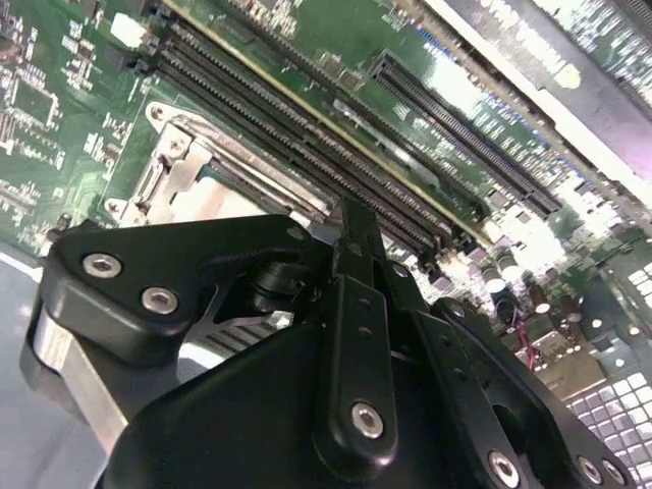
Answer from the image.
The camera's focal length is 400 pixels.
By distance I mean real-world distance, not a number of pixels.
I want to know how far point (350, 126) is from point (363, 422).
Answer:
About 3.9 in.
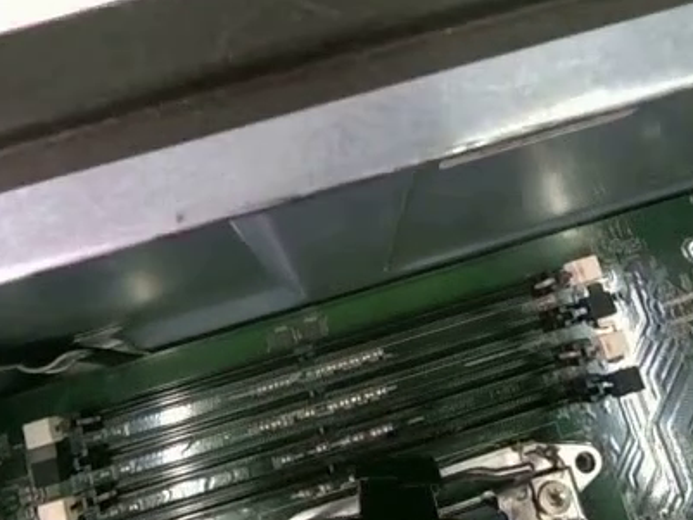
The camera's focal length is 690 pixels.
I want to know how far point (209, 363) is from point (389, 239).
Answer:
About 3.2 in.
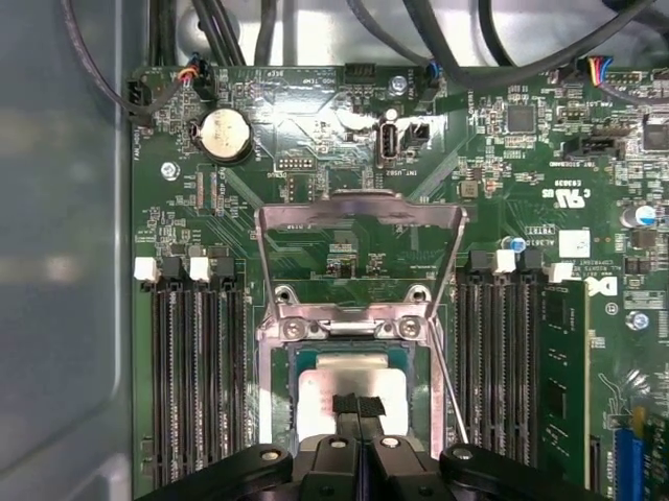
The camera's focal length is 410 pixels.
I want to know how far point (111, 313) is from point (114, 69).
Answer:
About 3.8 in.
